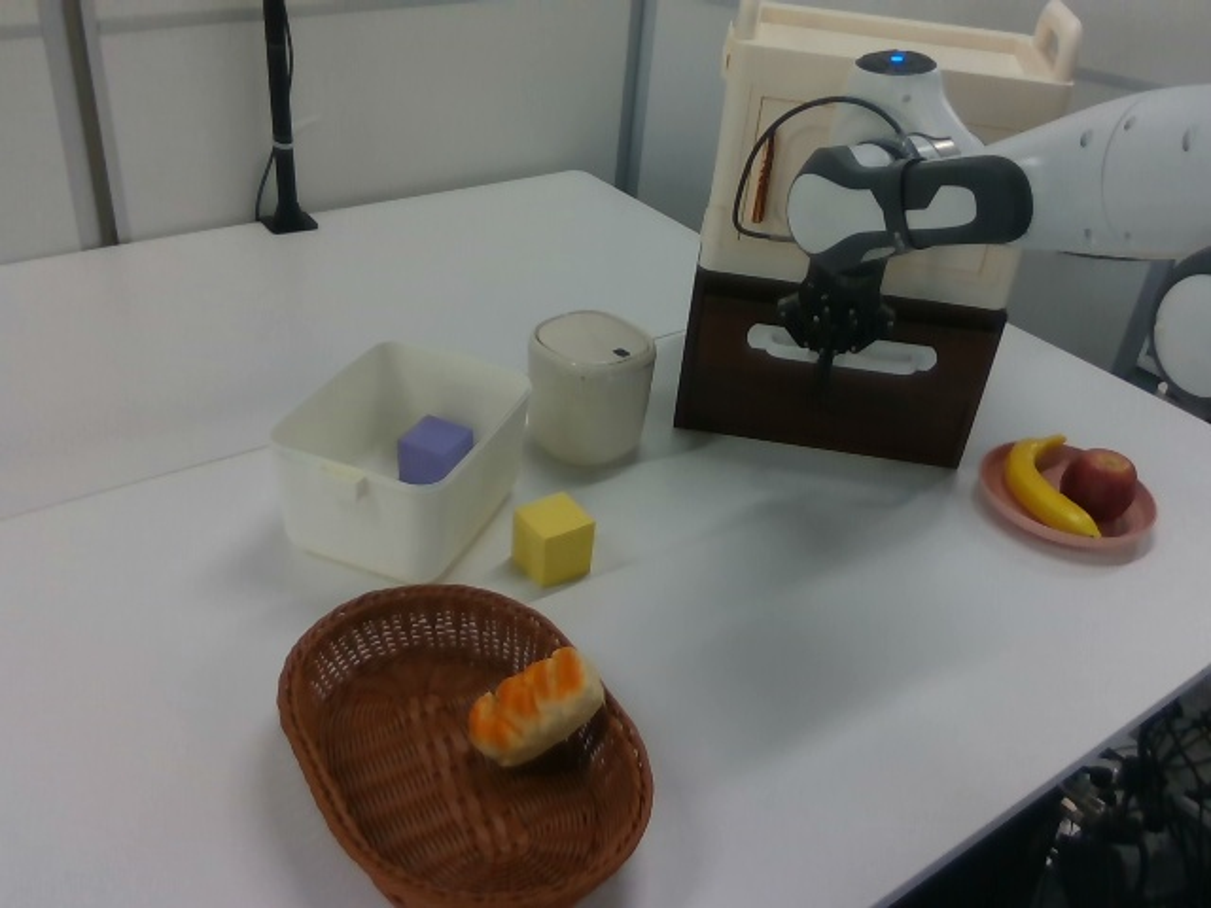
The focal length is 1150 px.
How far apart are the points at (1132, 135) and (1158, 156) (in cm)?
2.9
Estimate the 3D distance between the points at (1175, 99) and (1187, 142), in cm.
4.3
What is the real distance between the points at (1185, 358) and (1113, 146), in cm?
17.2
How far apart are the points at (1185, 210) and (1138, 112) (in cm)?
7.8
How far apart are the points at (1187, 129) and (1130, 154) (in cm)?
3.8
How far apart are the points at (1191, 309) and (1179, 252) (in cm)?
11.8
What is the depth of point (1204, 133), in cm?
67.4
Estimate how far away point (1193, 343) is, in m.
0.624
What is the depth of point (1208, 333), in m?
0.615
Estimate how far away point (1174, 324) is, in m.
0.638
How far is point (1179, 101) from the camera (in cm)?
70.3
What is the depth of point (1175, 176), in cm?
68.7
